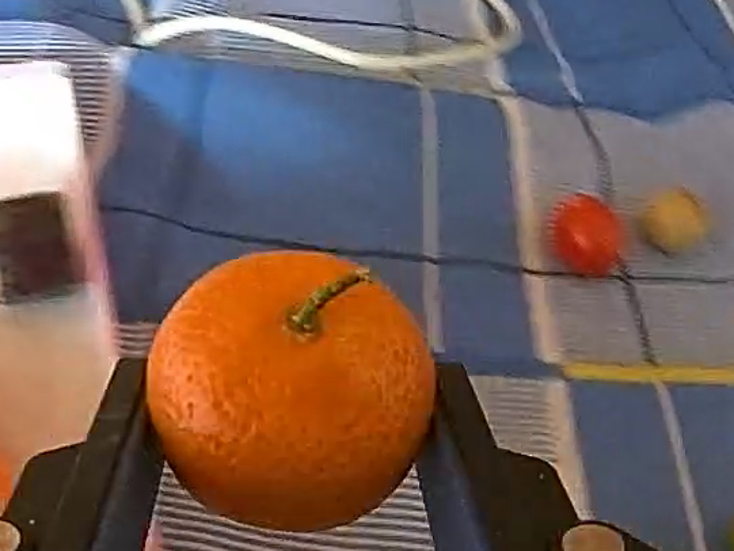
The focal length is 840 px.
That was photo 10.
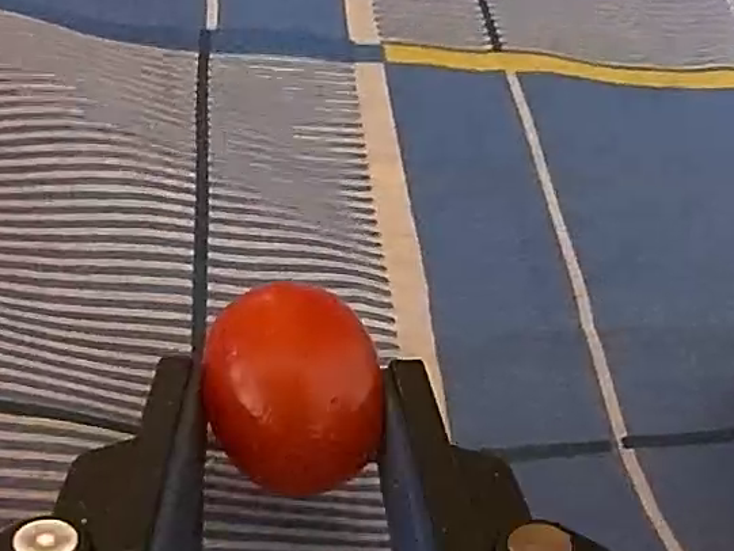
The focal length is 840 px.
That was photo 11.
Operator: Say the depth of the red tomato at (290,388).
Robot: 10.8 cm.
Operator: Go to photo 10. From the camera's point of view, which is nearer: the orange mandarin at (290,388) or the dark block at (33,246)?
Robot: The orange mandarin.
